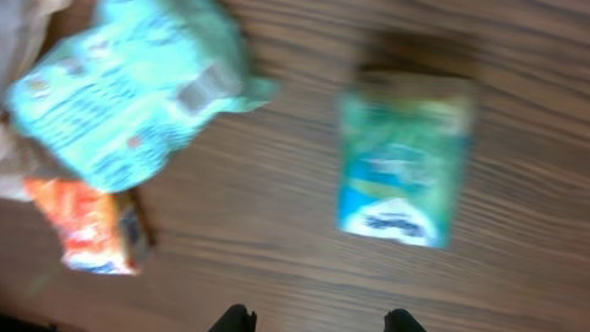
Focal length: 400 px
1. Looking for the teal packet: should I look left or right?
right
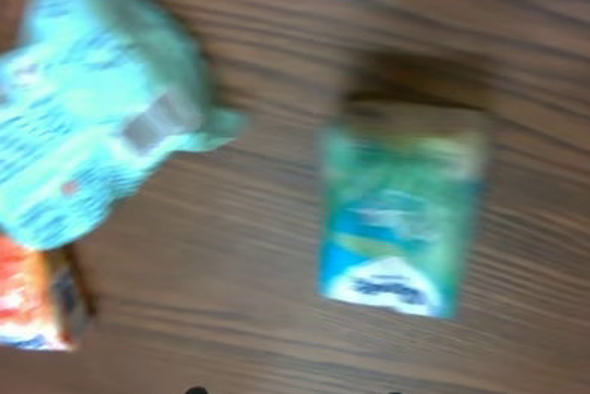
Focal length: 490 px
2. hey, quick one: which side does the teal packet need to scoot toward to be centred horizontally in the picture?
left
